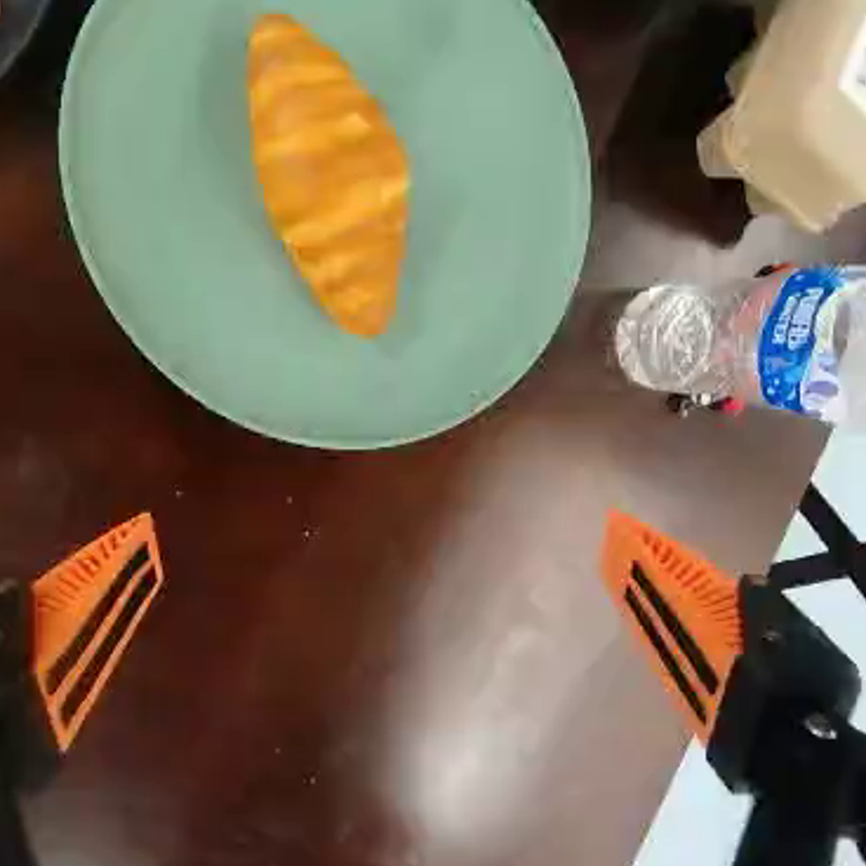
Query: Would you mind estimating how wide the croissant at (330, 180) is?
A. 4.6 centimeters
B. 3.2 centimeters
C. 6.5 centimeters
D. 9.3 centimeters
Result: C
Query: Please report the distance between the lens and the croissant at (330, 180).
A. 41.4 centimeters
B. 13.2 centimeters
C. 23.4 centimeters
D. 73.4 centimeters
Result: C
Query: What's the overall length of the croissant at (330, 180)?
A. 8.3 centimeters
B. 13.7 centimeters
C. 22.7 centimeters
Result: B
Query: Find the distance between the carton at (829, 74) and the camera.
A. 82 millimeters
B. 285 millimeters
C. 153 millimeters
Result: B
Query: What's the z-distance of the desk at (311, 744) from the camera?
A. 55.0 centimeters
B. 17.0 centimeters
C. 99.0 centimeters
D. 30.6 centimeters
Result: D
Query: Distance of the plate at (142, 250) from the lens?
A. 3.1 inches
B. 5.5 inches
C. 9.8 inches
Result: C
